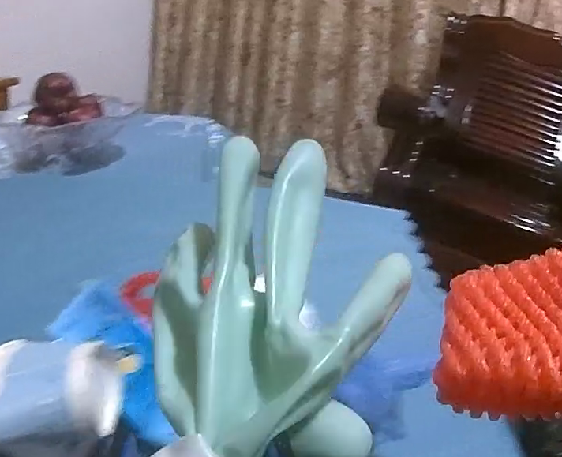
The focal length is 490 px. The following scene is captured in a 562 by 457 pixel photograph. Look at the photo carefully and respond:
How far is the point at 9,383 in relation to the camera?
0.680 ft

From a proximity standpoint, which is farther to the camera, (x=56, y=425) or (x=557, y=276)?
(x=56, y=425)

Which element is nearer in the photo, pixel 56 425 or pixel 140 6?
pixel 56 425

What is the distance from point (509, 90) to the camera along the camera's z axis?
1.708 m

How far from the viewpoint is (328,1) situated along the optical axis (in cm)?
211.9

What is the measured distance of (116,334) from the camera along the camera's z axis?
263 mm

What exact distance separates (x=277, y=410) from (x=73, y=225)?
0.476 metres

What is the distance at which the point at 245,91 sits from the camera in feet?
7.892

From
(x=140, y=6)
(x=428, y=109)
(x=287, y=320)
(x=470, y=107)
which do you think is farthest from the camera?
(x=140, y=6)

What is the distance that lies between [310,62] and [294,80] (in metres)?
0.122

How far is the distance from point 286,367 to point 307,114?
2.298 metres

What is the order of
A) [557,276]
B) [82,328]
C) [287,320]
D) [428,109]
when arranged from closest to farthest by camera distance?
[287,320] → [557,276] → [82,328] → [428,109]

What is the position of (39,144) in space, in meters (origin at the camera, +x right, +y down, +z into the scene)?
(-0.361, -0.142, 0.669)

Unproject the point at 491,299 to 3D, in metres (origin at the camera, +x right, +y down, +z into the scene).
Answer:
(0.091, 0.027, 0.193)

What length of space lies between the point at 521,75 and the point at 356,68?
78.0 centimetres

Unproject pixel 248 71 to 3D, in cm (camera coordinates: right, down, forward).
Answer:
(-14.2, -80.0, 236.6)

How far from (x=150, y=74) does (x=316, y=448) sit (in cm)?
274.3

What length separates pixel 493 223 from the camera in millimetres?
1298

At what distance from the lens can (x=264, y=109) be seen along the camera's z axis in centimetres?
240.1

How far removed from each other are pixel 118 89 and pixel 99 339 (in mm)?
2380

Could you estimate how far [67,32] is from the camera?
195.0cm

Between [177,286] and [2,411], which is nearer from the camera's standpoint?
[177,286]

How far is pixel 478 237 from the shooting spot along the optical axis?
1327 millimetres
